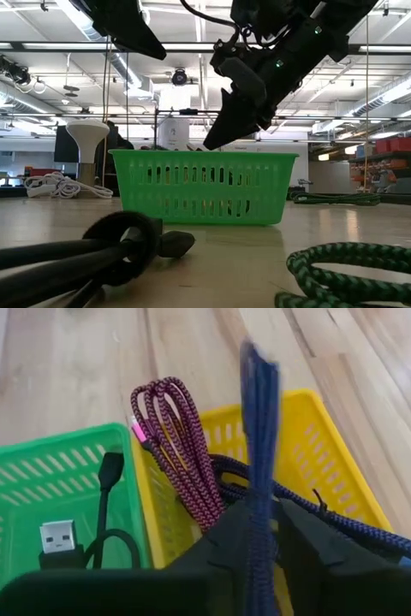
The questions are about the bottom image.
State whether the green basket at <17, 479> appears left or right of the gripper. Left
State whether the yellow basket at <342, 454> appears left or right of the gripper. Right
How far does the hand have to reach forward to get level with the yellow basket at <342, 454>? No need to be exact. 5 cm
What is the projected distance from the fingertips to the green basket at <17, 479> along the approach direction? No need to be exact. 6 cm
